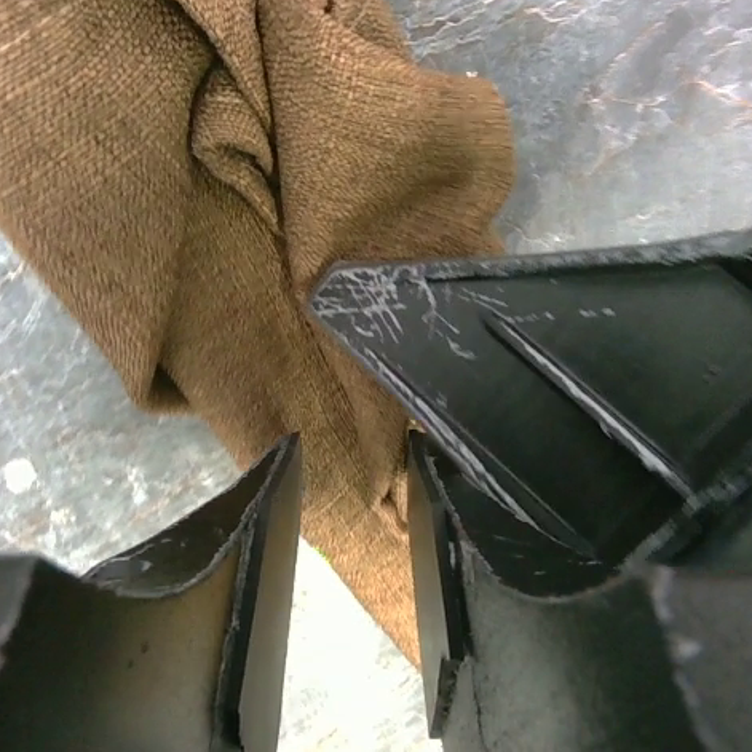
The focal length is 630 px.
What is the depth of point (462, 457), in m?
0.117
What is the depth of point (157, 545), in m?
0.084
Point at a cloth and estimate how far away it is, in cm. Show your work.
Pixel: (179, 149)
Edges: (128, 391), (426, 70)
Size in the image = sqrt((426 - 128)^2 + (391 - 70)^2) = 438 px
True size ≈ 9.0 cm
Distance from the camera = focal length * true size / size in the image = 630 * 9.0 / 438 = 12.9 cm
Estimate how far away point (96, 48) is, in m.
0.109
